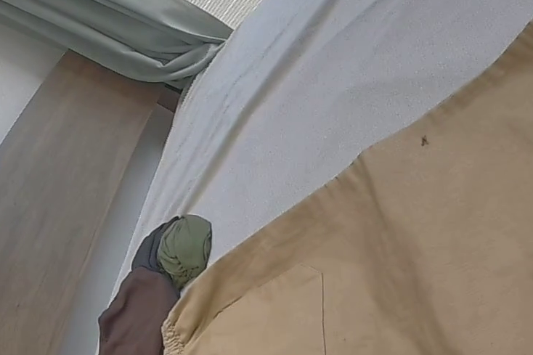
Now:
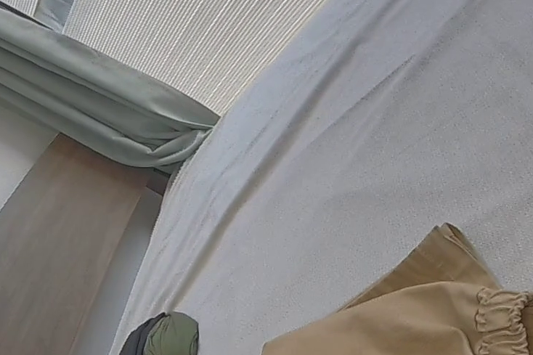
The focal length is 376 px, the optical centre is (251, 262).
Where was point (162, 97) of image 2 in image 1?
[173, 10]
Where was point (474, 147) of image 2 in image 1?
[492, 34]
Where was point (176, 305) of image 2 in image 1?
[189, 209]
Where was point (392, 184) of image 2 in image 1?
[409, 72]
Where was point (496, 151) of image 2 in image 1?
[513, 37]
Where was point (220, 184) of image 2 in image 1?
[233, 92]
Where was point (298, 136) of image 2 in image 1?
[315, 38]
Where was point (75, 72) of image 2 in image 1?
out of view
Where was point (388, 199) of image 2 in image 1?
[404, 86]
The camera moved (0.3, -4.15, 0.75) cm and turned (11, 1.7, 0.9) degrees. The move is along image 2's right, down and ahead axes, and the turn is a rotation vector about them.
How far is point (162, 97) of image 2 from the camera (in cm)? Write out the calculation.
Same point in image 1: (173, 10)
Lens distortion: too large to triangulate
Depth by eye ~ 123.9 cm
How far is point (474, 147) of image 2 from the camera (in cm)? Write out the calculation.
Same point in image 1: (492, 34)
Lens distortion: too large to triangulate
Depth by eye ~ 26.2 cm
